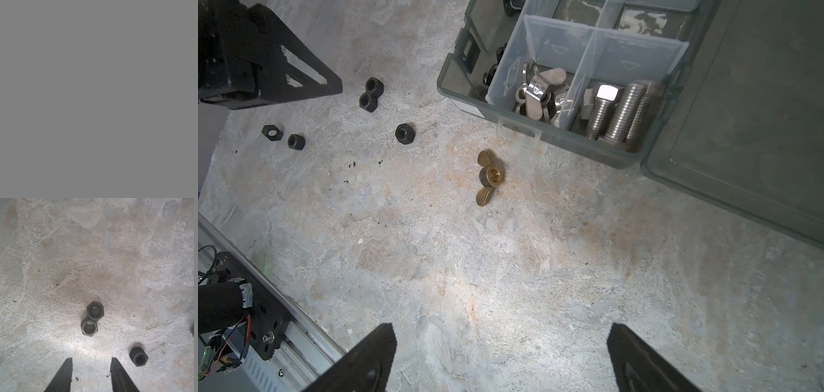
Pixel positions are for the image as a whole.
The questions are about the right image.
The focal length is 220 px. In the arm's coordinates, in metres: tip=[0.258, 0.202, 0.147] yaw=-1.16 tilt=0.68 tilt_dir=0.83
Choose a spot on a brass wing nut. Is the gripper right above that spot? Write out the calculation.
Brass wing nut: at (489, 177)
Going straight down, the gripper lands at: (541, 281)
Offset right in the image ≈ -0.046 m
Offset up in the image ≈ 0.099 m
Image right, in the arm's axes = (cos(yaw), sin(yaw)) = (cos(-1.16), sin(-1.16)) = (0.399, -0.917)
Image up, in the arm's axes = (-sin(yaw), cos(yaw)) = (0.917, 0.399)
Move = offset right × image right + offset up × image up = -0.046 × (0.399, -0.917) + 0.099 × (0.917, 0.399) = (0.072, 0.082) m
Goal = tip + move = (0.258, 0.202) + (0.072, 0.082) = (0.330, 0.284) m
Distance to move = √(0.072² + 0.082²) = 0.109 m
Lined up (within 0.02 m)? 0.109 ≥ 0.02, so no
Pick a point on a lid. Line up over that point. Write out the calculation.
Lid: at (756, 118)
Going straight down, the gripper lands at: (541, 281)
Offset right in the image ≈ 0.181 m
Offset up in the image ≈ 0.130 m
Image right, in the arm's axes = (cos(yaw), sin(yaw)) = (cos(-1.16), sin(-1.16)) = (0.399, -0.917)
Image up, in the arm's axes = (-sin(yaw), cos(yaw)) = (0.917, 0.399)
Move = offset right × image right + offset up × image up = 0.181 × (0.399, -0.917) + 0.130 × (0.917, 0.399) = (0.191, -0.114) m
Goal = tip + move = (0.258, 0.202) + (0.191, -0.114) = (0.449, 0.088) m
Distance to move = √(0.191² + (-0.114)²) = 0.222 m
Lined up already (within 0.02 m)? 0.222 ≥ 0.02, so no
